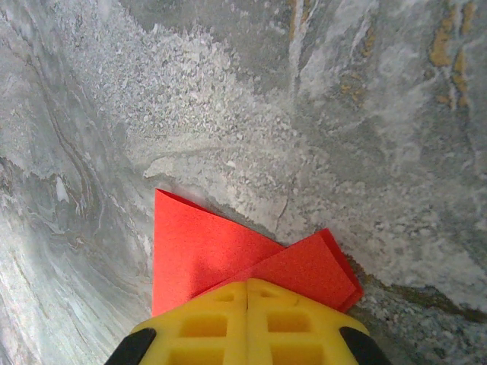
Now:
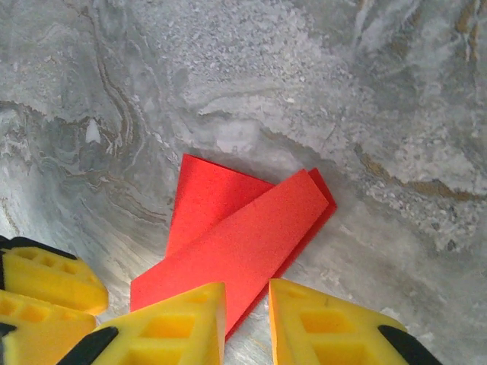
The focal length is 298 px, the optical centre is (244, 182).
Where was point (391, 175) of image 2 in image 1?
[367, 272]
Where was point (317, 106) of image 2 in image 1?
[262, 172]
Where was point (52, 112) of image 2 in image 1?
[27, 168]
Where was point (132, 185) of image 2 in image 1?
[102, 250]
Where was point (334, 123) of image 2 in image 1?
[285, 196]
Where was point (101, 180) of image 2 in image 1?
[78, 242]
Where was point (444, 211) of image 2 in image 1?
[449, 334]
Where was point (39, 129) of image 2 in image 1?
[22, 184]
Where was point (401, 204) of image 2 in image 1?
[386, 313]
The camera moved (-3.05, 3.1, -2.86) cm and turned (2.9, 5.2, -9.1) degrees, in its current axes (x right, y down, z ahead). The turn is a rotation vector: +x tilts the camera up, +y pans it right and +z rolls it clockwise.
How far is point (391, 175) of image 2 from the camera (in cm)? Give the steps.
Same point in image 1: (367, 272)
Lens distortion: small
With the camera's turn undone = (367, 272) rotated by (-2.9, -5.2, 9.1) degrees = (322, 302)
Shift in y = 302 − 175 = 127 px
Pixels from centre = 302 − 182 = 120 px
Depth = (focal length × move down − pixels from centre × move ahead) ÷ shift = (298 × 3.1 − 120 × (-2.86)) ÷ 127 = (923.8 − (-343.2)) ÷ 127 = 1267 ÷ 127 = 10.0 cm
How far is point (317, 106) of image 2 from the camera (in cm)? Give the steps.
Same point in image 1: (262, 172)
Lens distortion: small
With the camera's turn undone = (262, 172) rotated by (-2.9, -5.2, 9.1) degrees = (235, 188)
Shift in x = 235 − 317 = -82 px
Pixels from centre = 235 − 244 = -9 px
Depth = (focal length × move right − pixels from centre × move ahead) ÷ shift = (298 × (-3.05) − (-9) × (-2.86)) ÷ (-82) = (-908.9 − 25.74) ÷ (-82) = -934.64 ÷ (-82) = 11.4 cm
